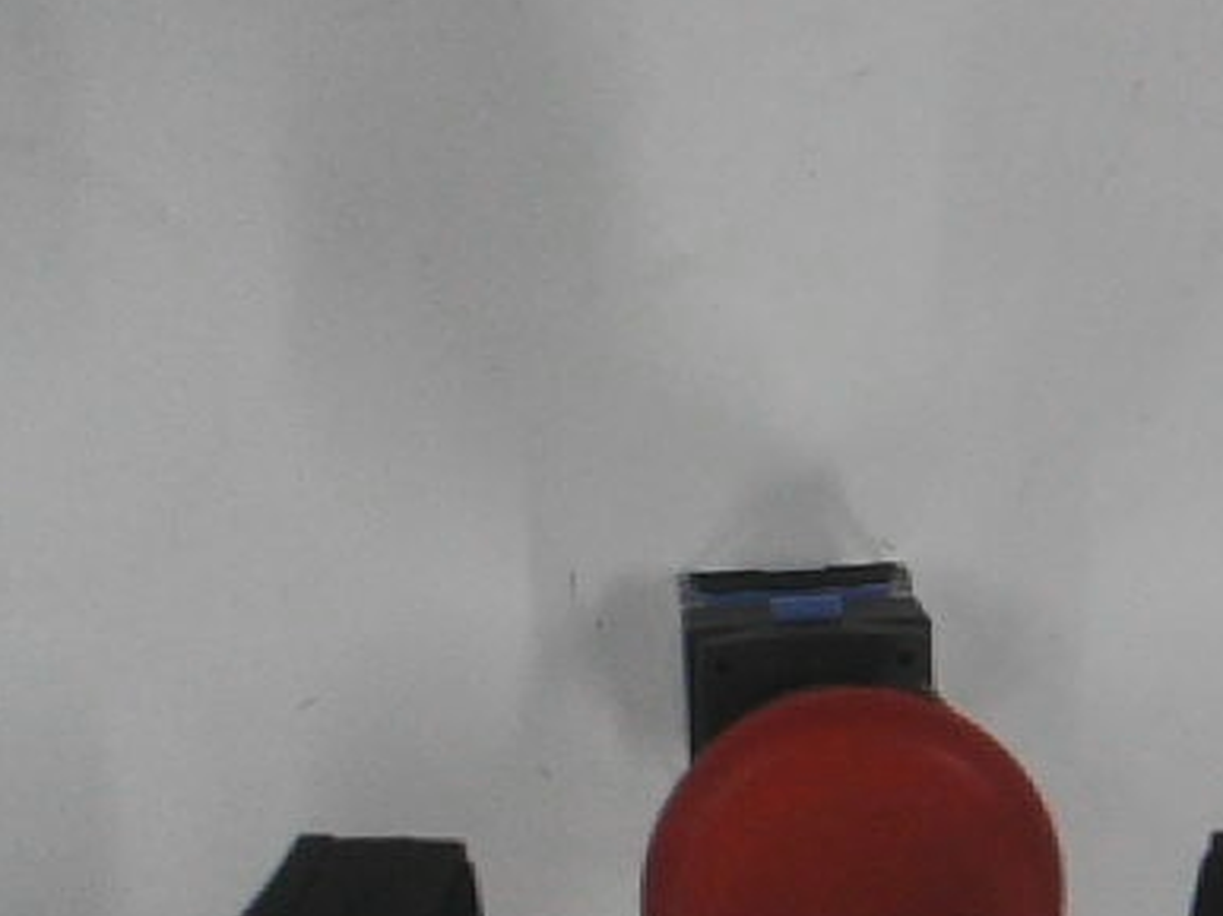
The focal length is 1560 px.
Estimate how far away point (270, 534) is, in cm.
20.3
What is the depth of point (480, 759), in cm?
21.1
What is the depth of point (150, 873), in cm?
21.0
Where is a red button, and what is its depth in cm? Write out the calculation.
Position in the image: (857, 876)
Opposite edges: (644, 895), (1062, 895)
Span in pixels = 1062 - 644 = 418 px
Actual span ≈ 3.9 cm
Depth = focal length * actual span / span in pixels = 1560 * 3.9 / 418 = 14.6 cm
